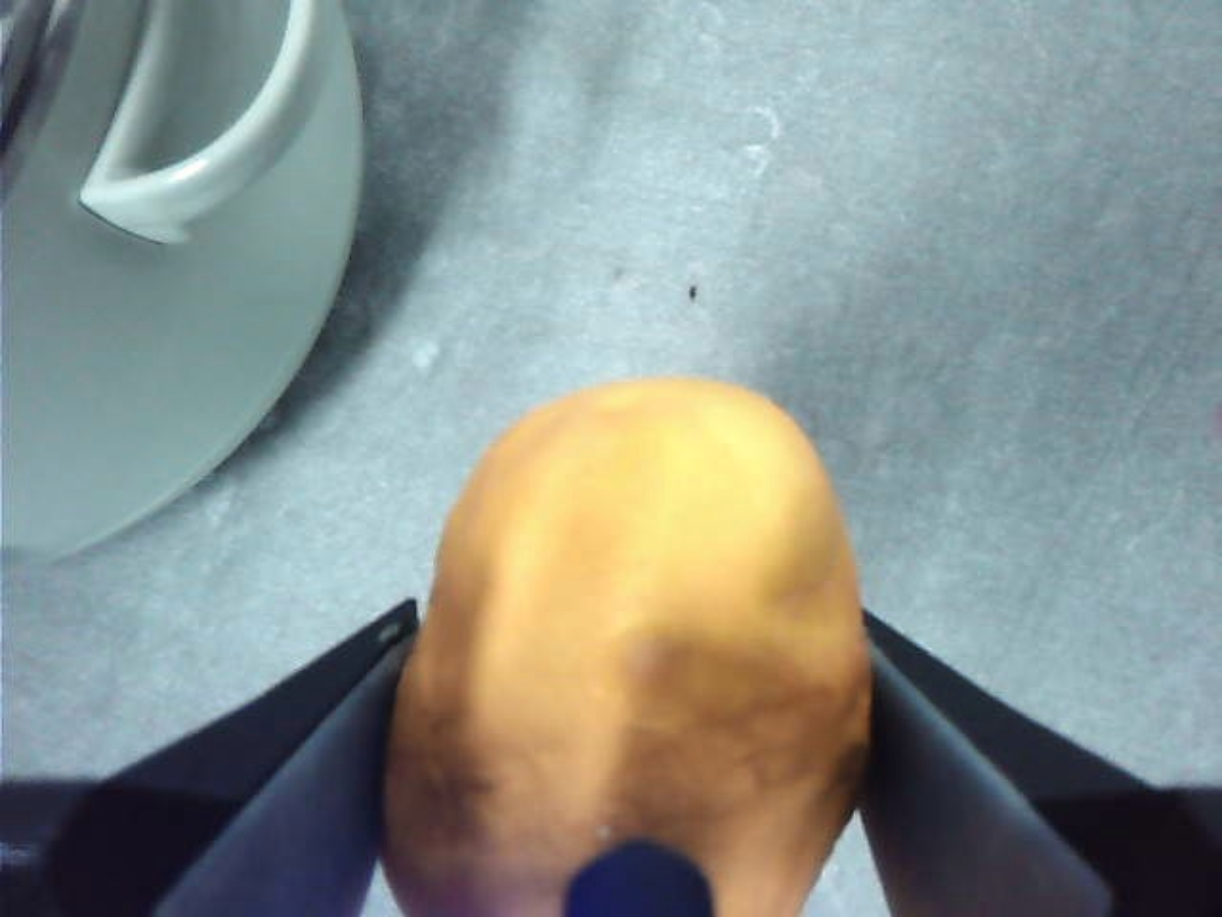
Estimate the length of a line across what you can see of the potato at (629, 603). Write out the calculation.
True size ≈ 5.2 cm
Opposite edges: (629, 383), (629, 837)
Apparent size = 837 − 383 = 454 px
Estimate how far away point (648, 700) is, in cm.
8.3
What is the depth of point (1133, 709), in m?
0.244
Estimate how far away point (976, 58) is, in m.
0.265
